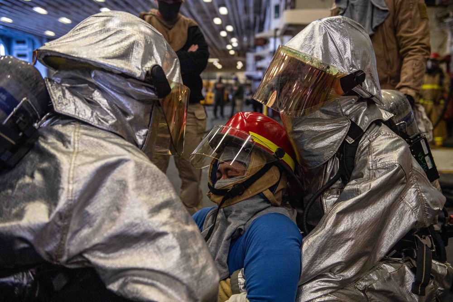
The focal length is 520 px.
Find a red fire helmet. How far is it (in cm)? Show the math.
Location: (246, 140)
Edge pixels: (198, 145), (288, 138)
Apparent size = sqrt((288 - 198)^2 + (145 - 138)^2) = 90 px
Real size ≈ 32.1 cm
Depth = focal length * real size / apparent size = 520 * 32.1 / 90 = 185.5 cm
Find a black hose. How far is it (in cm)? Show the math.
Location: (315, 198)
Edge pixels: (303, 231), (337, 172)
Apparent size = sqrt((337 - 303)^2 + (231 - 172)^2) = 68 px
Real size ≈ 22.3 cm
Depth = focal length * real size / apparent size = 520 * 22.3 / 68 = 170.5 cm
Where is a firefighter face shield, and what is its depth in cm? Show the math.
Location: (303, 83)
Edge pixels: (259, 85), (364, 79)
Apparent size = sqrt((364 - 259)^2 + (85 - 79)^2) = 105 px
Real size ≈ 35.6 cm
Depth = focal length * real size / apparent size = 520 * 35.6 / 105 = 176.3 cm
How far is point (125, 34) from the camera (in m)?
1.388
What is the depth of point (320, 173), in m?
1.787
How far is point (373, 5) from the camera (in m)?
2.344
